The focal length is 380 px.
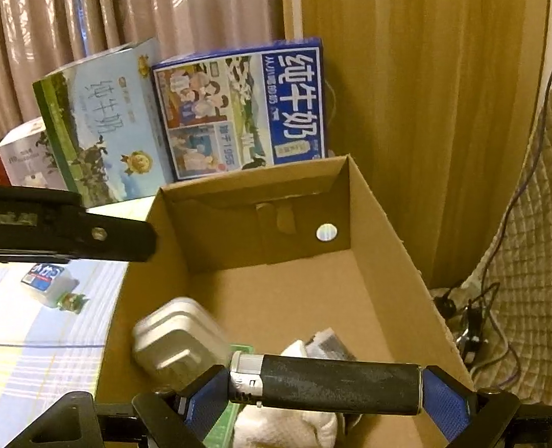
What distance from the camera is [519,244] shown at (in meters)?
0.660

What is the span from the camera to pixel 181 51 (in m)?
1.336

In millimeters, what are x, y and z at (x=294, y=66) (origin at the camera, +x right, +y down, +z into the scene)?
(22, -246, 561)

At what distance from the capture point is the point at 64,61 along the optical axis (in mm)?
1325

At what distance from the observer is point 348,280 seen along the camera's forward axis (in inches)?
16.85

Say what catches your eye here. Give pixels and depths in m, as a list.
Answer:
- white cloth [280,437]: 0.220 m
- white plastic case [178,340]: 0.255 m

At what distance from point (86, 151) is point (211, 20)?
3.159ft

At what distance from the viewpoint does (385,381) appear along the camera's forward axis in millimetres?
116

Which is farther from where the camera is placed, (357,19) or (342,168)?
(357,19)

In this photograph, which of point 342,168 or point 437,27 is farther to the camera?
point 437,27

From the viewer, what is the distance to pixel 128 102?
56.8 centimetres

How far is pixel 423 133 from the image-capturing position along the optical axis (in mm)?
722

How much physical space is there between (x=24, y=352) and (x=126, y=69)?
0.430 metres

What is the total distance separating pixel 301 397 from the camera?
0.116 metres

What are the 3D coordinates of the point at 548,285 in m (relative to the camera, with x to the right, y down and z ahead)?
(0.493, 0.098, 0.563)

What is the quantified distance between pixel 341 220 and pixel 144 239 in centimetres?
32.0

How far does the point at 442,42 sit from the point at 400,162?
266mm

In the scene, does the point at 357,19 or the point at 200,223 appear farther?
the point at 357,19
